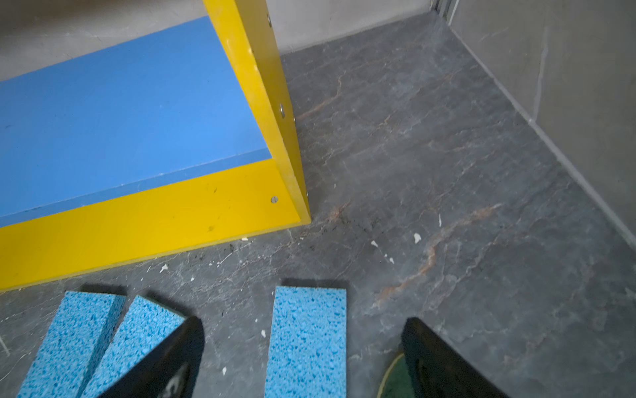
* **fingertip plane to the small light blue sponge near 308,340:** 7.7 centimeters
